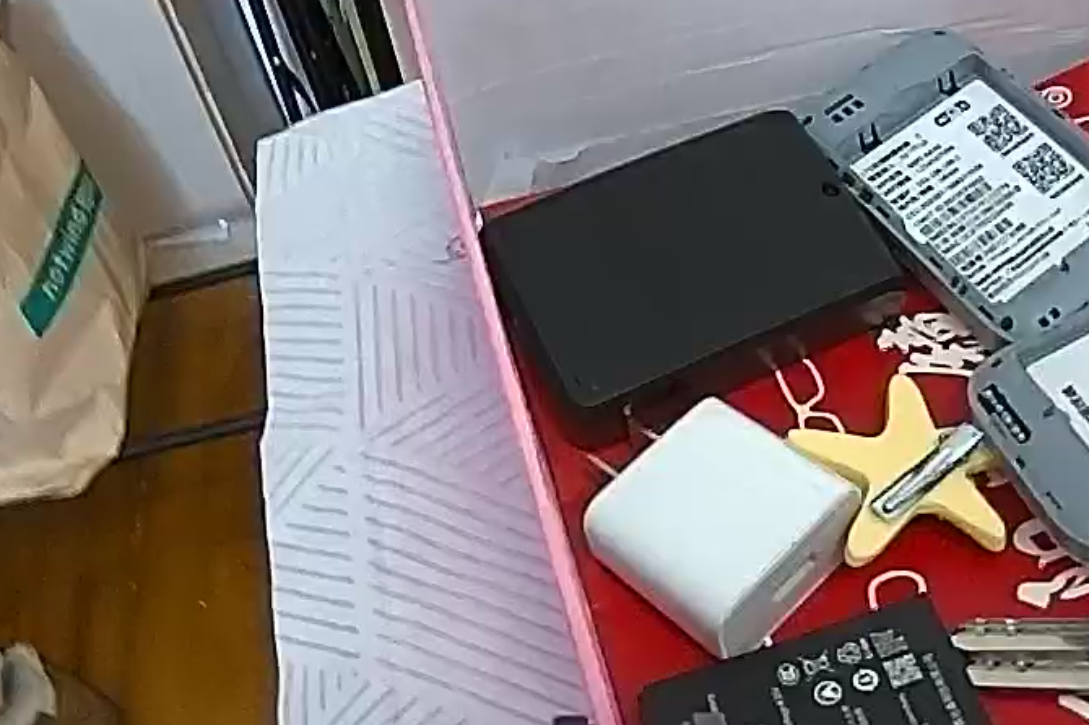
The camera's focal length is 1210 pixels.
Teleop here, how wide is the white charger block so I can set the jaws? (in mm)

45 millimetres.

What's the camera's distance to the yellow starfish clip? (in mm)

254 millimetres.

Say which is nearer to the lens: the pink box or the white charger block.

The white charger block.

